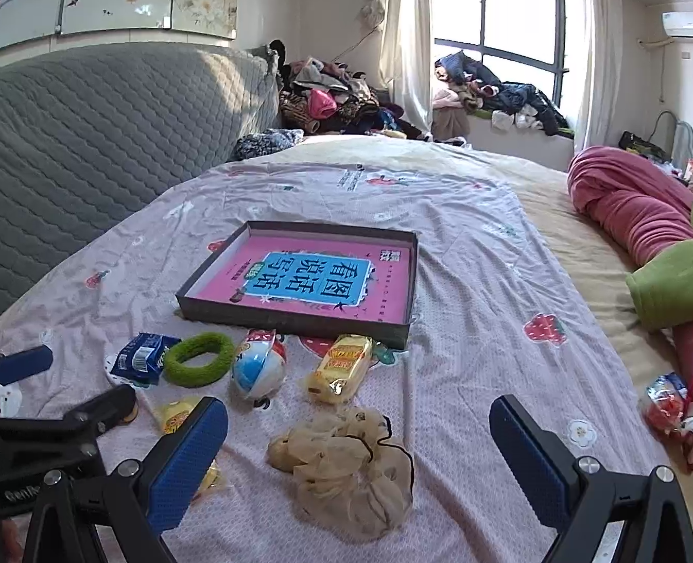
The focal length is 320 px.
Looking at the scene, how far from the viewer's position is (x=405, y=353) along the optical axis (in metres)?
0.330

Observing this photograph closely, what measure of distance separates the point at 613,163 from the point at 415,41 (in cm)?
211.8

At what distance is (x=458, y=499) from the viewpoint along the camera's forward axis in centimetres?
18.2

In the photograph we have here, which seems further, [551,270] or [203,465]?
[551,270]

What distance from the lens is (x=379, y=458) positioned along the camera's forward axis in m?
0.188

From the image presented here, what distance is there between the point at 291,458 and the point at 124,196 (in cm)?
89.1

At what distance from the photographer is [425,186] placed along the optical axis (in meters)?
0.790

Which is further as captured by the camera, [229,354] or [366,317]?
[366,317]

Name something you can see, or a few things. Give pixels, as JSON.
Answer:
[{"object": "crumpled beige mesh bag", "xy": [350, 467]}]

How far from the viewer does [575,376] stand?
274mm

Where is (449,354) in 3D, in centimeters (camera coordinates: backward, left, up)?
(-32.1, -11.0, -7.8)

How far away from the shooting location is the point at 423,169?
1.009 meters

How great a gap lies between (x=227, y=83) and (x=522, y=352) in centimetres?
149.2

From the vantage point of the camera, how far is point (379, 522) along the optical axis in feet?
0.533

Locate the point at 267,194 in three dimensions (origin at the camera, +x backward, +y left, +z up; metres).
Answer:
(-0.732, 0.191, 0.212)

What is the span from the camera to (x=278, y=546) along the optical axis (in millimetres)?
156

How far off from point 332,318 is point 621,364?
37.5 cm

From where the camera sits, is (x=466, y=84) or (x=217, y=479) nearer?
(x=217, y=479)
